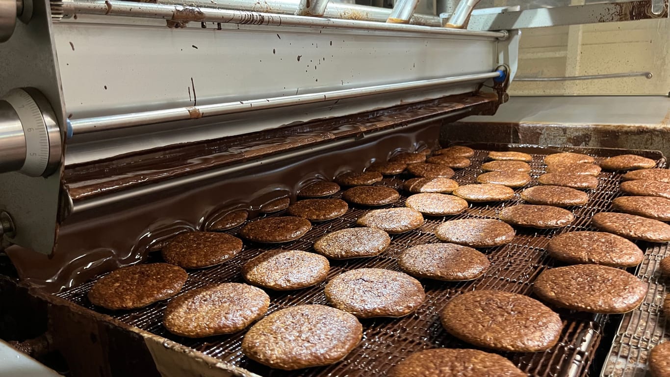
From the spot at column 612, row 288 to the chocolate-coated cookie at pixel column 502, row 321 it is 10 centimeters.
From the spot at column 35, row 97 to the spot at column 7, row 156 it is 4 centimeters.
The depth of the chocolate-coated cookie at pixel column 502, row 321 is 41 centimeters.
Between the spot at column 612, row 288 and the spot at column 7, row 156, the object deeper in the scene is the spot at column 612, row 288.
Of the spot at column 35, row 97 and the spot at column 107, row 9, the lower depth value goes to the spot at column 35, row 97.
